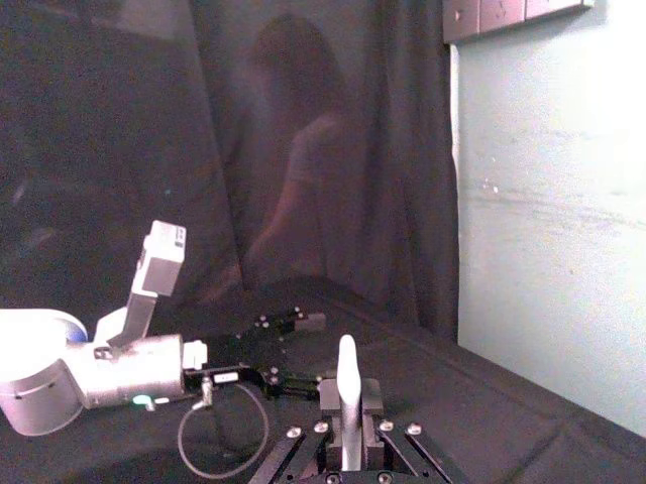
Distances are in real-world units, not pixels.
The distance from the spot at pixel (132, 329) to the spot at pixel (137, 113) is 501 mm.
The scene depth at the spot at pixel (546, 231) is 744 mm.
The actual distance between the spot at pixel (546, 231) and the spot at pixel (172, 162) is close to 712 mm.
